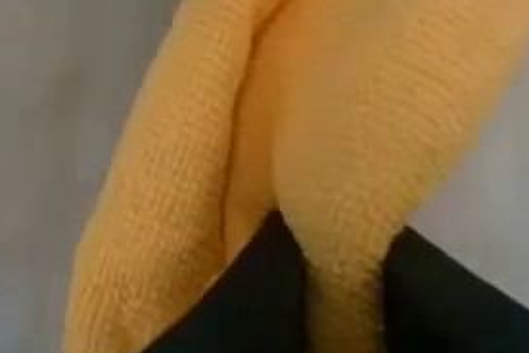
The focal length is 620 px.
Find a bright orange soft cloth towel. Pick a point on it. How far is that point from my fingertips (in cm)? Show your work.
Where the fingertips would meet: pixel (327, 241), depth ≈ 11.0 cm
Bright orange soft cloth towel: pixel (361, 12), depth ≈ 9.9 cm
Forward = object depth - fingertip depth = 9.9 - 11.0 = -1.1 cm
Right of the fingertips ≈ 0.4 cm
Down from the fingertips ≈ -3.8 cm
Straight-line distance = √(forward² + right² + down²) = √((-1.1)² + 0.4² + (-3.8)²) = 4.0 cm
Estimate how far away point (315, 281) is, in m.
0.086
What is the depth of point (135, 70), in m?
0.112
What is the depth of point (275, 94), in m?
0.104
